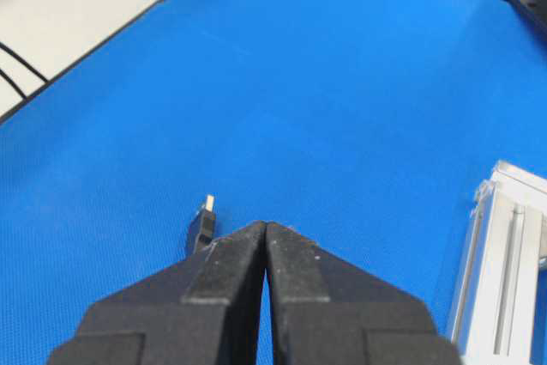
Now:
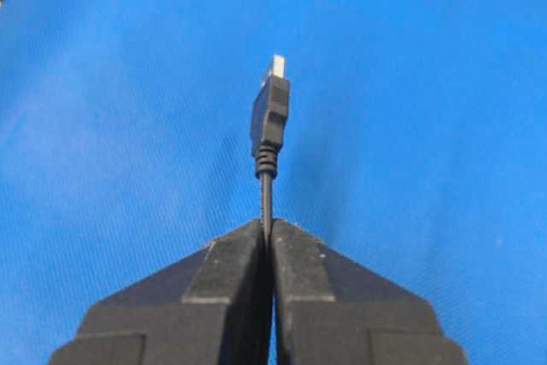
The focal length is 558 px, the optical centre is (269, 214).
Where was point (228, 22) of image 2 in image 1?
[199, 142]
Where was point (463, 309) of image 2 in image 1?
out of view
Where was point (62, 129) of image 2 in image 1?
[60, 201]
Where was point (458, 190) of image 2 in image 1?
hidden
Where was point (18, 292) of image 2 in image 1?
[8, 317]
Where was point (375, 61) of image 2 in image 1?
[305, 186]
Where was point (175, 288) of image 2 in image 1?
on the gripper
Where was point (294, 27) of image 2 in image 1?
[248, 153]
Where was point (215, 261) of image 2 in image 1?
on the gripper
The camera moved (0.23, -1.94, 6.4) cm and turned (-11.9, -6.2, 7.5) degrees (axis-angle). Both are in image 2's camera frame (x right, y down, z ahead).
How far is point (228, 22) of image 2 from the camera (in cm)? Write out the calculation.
Match in image 1: (199, 142)
Lens distortion: small
Without the rotation = (199, 142) rotated by (11.9, 6.2, -7.5) degrees = (241, 27)
Parallax in x = 241 - 228 = 13 px
Pixels from centre = 241 - 269 = -28 px
Depth = (focal length · move right - pixels from centre · move ahead) / parallax = (558 · 0.23 - (-28) · 6.4) / 13 = (128.34 - (-179.2)) / 13 = 307.54 / 13 = 23.7 cm
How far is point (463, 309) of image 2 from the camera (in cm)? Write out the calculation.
Match in image 1: out of view, so can't triangulate
Estimated depth ≈ 18.1 cm
